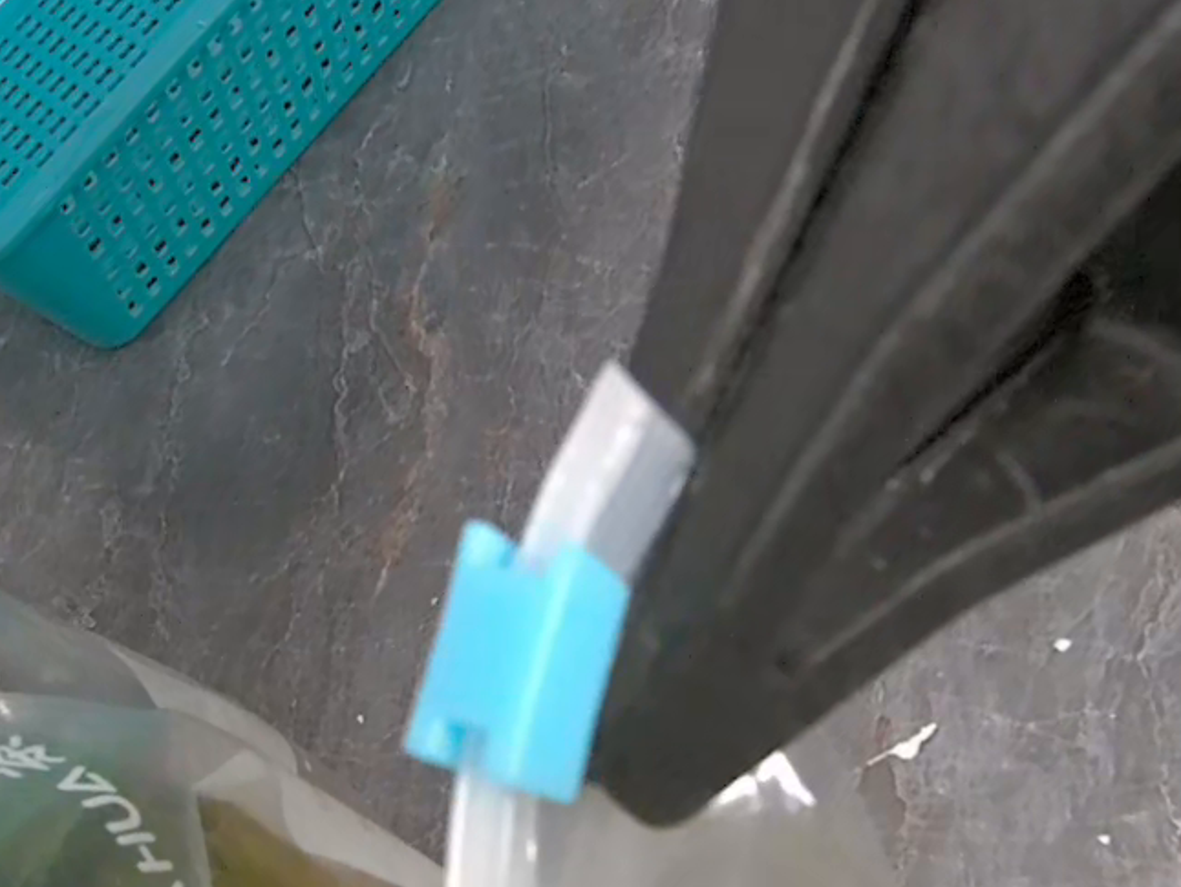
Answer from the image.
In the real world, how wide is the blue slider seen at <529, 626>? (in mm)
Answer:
11 millimeters
